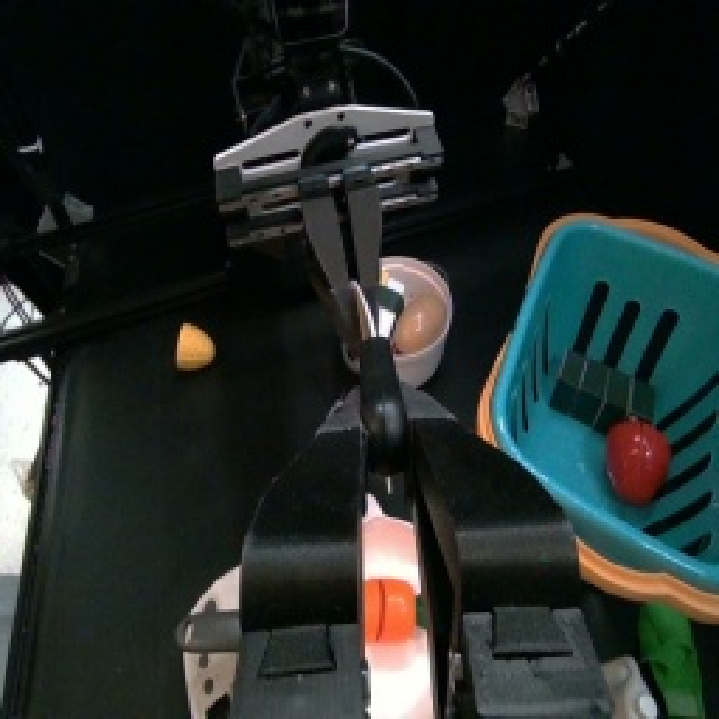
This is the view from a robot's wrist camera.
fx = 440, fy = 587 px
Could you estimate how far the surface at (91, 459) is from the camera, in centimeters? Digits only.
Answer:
44.1
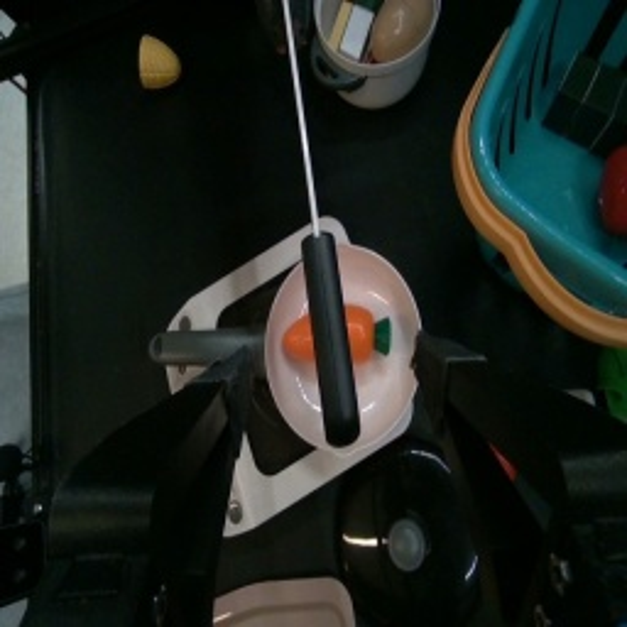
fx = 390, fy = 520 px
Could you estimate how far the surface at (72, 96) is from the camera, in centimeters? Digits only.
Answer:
43.0
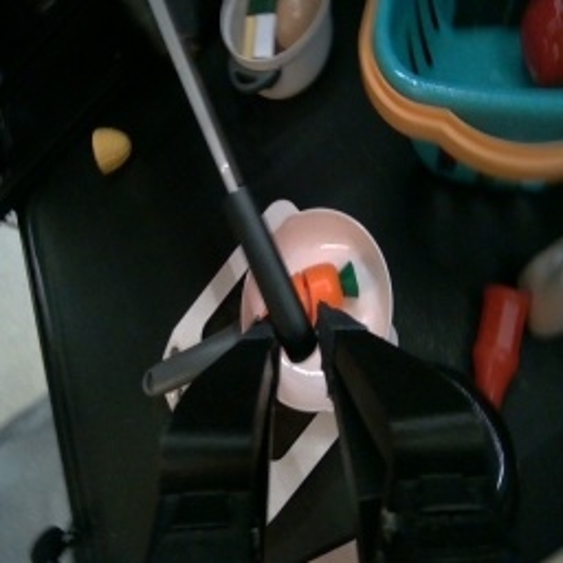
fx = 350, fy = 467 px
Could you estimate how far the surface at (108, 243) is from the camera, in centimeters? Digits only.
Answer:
40.3
